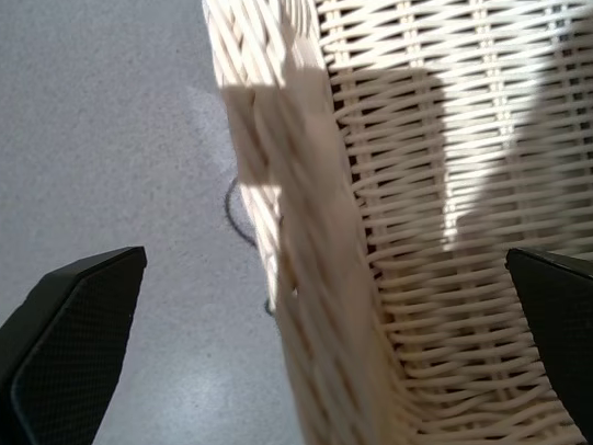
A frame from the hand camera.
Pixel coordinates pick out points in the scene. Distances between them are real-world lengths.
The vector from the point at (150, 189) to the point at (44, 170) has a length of 16.2 cm.
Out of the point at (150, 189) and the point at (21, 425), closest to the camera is the point at (21, 425).
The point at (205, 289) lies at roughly 55.7 cm from the camera.
